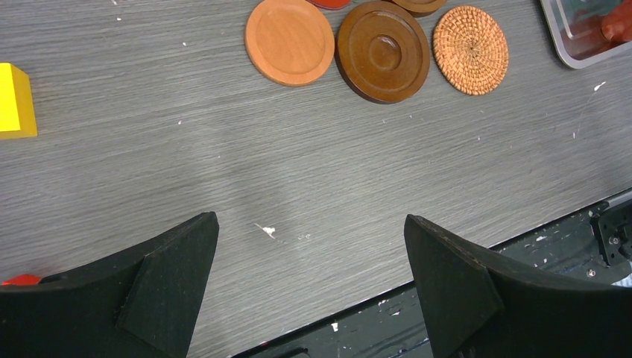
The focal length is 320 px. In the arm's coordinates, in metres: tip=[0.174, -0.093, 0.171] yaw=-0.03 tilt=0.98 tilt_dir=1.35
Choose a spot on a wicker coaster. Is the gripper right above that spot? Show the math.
Wicker coaster: pixel (468, 41)
Going straight down, the gripper lands at: (263, 211)
Gap right in the image ≈ 0.238 m
Gap up in the image ≈ 0.200 m
Image right, in the arm's axes = (cos(yaw), sin(yaw)) = (cos(-0.03), sin(-0.03)) = (1.000, -0.030)
Image up, in the arm's axes = (-sin(yaw), cos(yaw)) = (0.030, 1.000)
Move = gap right * image right + gap up * image up = 0.238 * (1.000, -0.030) + 0.200 * (0.030, 1.000) = (0.244, 0.193) m
Goal = tip + move = (0.174, -0.093) + (0.244, 0.193) = (0.418, 0.100) m
Length of the move = sqrt(0.244^2 + 0.193^2) = 0.311 m
Lined up (within 0.02 m)? 0.311 >= 0.02, so no
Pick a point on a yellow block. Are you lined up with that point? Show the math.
Yellow block: pixel (19, 127)
Going straight down, the gripper lands at: (263, 211)
Gap right in the image ≈ -0.183 m
Gap up in the image ≈ 0.063 m
Image right, in the arm's axes = (cos(yaw), sin(yaw)) = (cos(-0.03), sin(-0.03)) = (1.000, -0.030)
Image up, in the arm's axes = (-sin(yaw), cos(yaw)) = (0.030, 1.000)
Move = gap right * image right + gap up * image up = -0.183 * (1.000, -0.030) + 0.063 * (0.030, 1.000) = (-0.181, 0.068) m
Goal = tip + move = (0.174, -0.093) + (-0.181, 0.068) = (-0.007, -0.025) m
Length of the move = sqrt((-0.181)^2 + 0.068^2) = 0.193 m
Lined up (within 0.02 m)? 0.193 >= 0.02, so no
